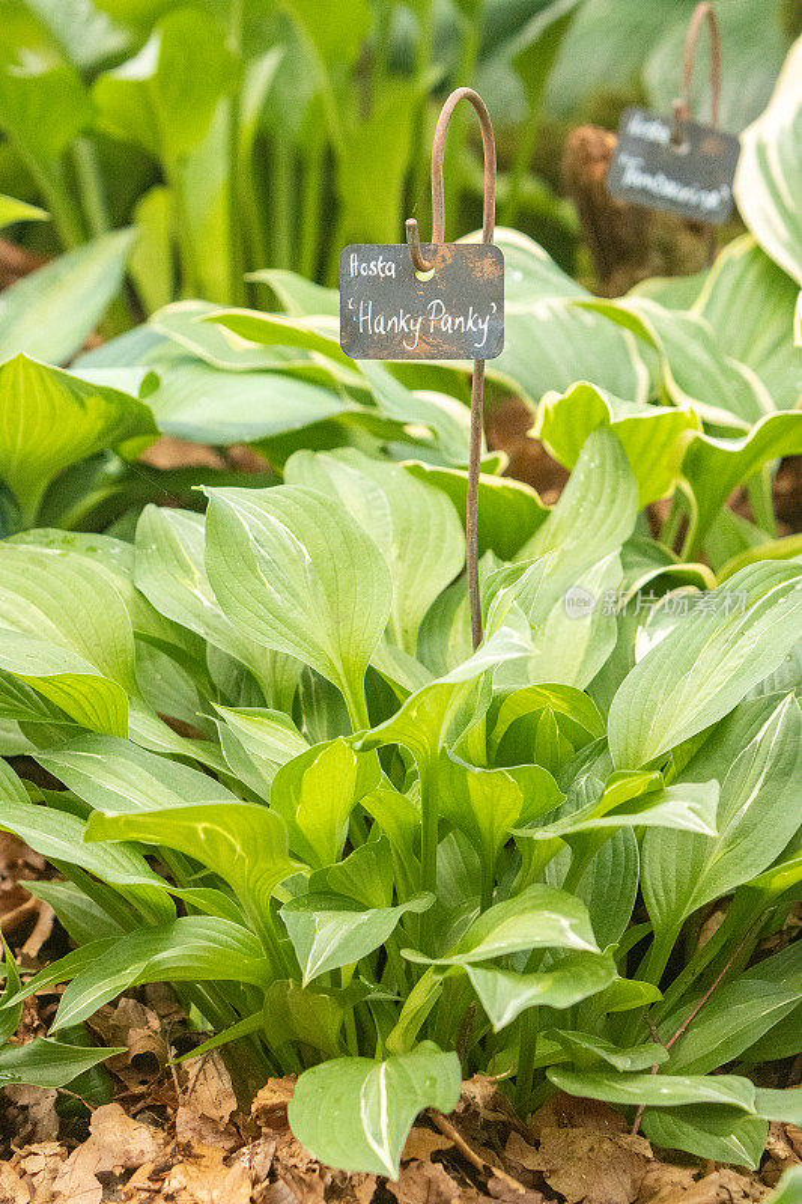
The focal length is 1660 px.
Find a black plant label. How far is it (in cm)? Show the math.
Location: (422, 301)
Endpoints: (340, 303), (503, 301)
Apparent size = √((503 - 340)² + (303 - 301)²) = 163 px
True size ≈ 7.7 cm
Depth = focal length × true size / apparent size = 1660 × 7.7 / 163 = 78.4 cm
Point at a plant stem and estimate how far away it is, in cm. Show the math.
Location: (428, 837)
Endpoints: (428, 760), (428, 945)
Apparent size = 945 - 760 = 185 px
True size ≈ 8.4 cm
Depth = focal length × true size / apparent size = 1660 × 8.4 / 185 = 75.4 cm
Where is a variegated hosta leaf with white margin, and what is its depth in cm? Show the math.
Location: (351, 373)
Endpoints: (224, 310), (465, 437)
Apparent size = √((465 - 224)² + (437 - 310)²) = 272 px
True size ≈ 17.3 cm
Depth = focal length × true size / apparent size = 1660 × 17.3 / 272 = 105.6 cm
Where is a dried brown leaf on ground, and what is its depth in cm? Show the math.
Location: (206, 1103)
Endpoints: (202, 1058), (211, 1144)
Apparent size = √((211 - 202)² + (1144 - 1058)²) = 86 px
True size ≈ 4.0 cm
Depth = focal length × true size / apparent size = 1660 × 4.0 / 86 = 77.2 cm
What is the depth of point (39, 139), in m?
1.42
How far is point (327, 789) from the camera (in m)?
0.71
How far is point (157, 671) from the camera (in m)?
0.89
